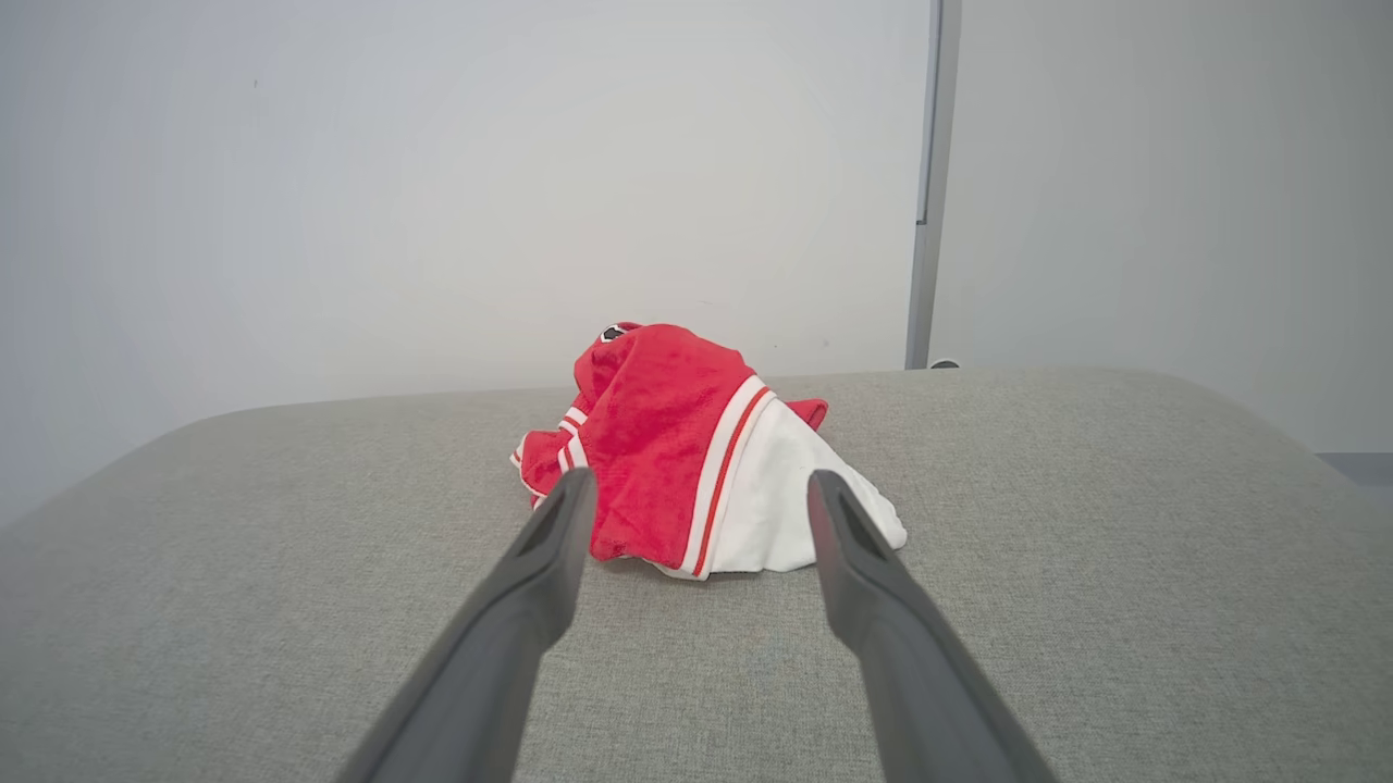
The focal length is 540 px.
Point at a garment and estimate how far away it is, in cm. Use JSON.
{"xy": [699, 449], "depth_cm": 28.2}
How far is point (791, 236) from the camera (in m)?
0.638
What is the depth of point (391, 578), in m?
0.305
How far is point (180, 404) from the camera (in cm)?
79.7
